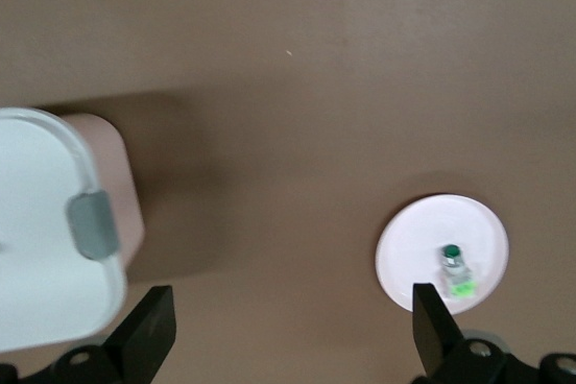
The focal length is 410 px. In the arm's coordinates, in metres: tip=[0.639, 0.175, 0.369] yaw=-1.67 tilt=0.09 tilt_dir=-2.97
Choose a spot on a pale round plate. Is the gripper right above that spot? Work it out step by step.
Pale round plate: at (435, 221)
Going straight down, the gripper lands at: (302, 132)
Error right in the image ≈ 0.183 m
Error up in the image ≈ -0.130 m
Image right, in the arm's axes = (cos(yaw), sin(yaw)) = (cos(-1.67), sin(-1.67)) = (-0.099, -0.995)
Image up, in the arm's axes = (-sin(yaw), cos(yaw)) = (0.995, -0.099)
Move = error right × image right + error up × image up = 0.183 × (-0.099, -0.995) + (-0.130) × (0.995, -0.099) = (-0.147, -0.169) m
Goal = tip + move = (0.639, 0.175) + (-0.147, -0.169) = (0.492, 0.006) m
Distance to move = √((-0.147)² + (-0.169)²) = 0.224 m
Lined up (within 0.02 m)? 0.224 ≥ 0.02, so no
